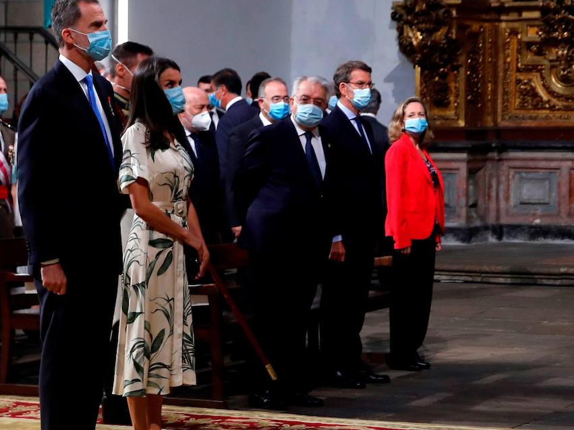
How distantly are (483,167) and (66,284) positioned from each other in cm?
2094

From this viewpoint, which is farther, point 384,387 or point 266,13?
point 266,13

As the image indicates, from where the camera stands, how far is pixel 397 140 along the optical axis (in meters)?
16.3

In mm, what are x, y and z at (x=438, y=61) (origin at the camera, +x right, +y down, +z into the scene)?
(1521, -1538, 30194)

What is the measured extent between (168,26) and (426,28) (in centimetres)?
273

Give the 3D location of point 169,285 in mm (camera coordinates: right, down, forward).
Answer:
(-432, 260, 11092)

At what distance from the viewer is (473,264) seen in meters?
25.5

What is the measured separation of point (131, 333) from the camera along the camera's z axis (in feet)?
36.1

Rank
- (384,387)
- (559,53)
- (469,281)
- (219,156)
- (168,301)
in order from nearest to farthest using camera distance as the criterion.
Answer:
(168,301) < (384,387) < (219,156) < (469,281) < (559,53)

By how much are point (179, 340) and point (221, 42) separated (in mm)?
21815

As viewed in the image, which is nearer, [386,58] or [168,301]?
[168,301]

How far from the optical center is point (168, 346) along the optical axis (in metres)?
11.1

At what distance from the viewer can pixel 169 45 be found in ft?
101

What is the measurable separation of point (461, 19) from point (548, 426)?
58.3ft

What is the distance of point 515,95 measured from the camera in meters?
31.1

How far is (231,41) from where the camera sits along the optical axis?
109 ft

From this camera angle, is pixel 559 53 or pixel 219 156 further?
pixel 559 53

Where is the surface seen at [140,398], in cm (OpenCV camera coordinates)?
(-53, 67, 1100)

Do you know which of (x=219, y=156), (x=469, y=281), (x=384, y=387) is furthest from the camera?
(x=469, y=281)

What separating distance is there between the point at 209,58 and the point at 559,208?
4341 millimetres

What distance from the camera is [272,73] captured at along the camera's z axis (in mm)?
34843

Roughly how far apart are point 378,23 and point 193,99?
16.0 m

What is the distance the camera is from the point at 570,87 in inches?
1204
